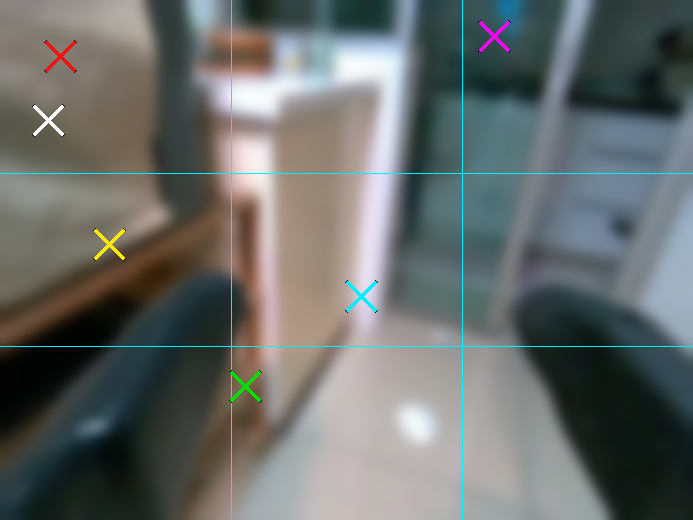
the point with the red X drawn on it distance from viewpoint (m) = 0.390
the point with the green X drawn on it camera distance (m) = 0.871
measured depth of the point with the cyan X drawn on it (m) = 1.389
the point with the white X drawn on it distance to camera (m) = 0.396
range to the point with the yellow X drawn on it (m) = 0.486
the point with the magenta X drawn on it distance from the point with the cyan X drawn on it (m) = 0.820
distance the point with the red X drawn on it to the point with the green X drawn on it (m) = 0.651
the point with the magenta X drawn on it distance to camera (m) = 1.152
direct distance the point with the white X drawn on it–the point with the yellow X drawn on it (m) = 0.142
